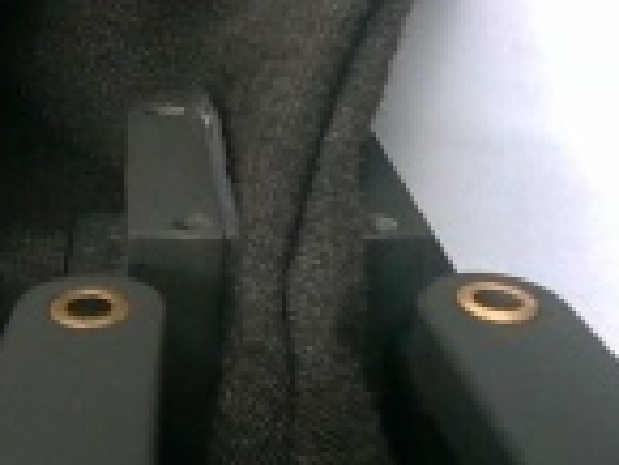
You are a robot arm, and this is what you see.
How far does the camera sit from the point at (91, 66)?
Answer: Its depth is about 11.9 cm.
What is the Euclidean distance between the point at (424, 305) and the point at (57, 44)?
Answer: That's roughly 6.8 cm.
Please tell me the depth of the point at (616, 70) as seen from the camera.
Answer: Estimated at 14.0 cm.
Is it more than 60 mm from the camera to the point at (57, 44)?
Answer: yes
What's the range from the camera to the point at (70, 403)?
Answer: It's about 6.3 cm away.
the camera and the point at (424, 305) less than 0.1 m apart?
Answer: yes
